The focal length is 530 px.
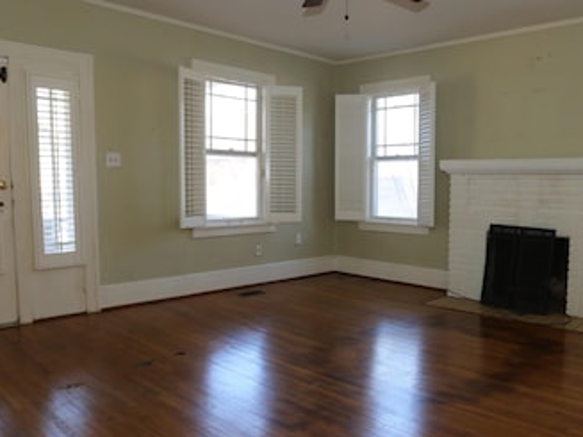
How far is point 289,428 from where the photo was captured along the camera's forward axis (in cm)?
266

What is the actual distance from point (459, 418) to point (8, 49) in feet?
14.3

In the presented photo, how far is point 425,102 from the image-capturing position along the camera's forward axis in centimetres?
593

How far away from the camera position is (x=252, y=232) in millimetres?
6310

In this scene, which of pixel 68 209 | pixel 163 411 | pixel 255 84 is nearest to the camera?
pixel 163 411

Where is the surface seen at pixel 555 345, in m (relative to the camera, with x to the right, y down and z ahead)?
(2.02, 0.97, 3.78)

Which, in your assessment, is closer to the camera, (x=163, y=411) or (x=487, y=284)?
(x=163, y=411)

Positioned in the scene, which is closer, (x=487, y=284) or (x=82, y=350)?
(x=82, y=350)

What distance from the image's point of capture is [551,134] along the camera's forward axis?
4927mm

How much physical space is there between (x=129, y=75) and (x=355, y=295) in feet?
10.1

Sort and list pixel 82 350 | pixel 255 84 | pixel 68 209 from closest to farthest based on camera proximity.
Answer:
1. pixel 82 350
2. pixel 68 209
3. pixel 255 84

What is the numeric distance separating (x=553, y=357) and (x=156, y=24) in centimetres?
464

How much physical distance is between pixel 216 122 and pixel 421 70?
2373 mm

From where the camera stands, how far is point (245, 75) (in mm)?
6043

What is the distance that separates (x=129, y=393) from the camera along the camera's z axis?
10.6 ft

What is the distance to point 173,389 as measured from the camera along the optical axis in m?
3.25

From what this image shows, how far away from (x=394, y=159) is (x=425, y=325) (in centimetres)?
251

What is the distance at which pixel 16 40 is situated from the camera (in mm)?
4720

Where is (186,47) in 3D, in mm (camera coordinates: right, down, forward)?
(-1005, -1707, 5662)

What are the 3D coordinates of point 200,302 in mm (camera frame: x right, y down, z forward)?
(-870, 846, 5531)

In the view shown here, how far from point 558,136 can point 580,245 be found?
1116mm

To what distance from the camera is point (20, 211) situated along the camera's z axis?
4.78 m

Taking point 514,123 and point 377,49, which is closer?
point 514,123
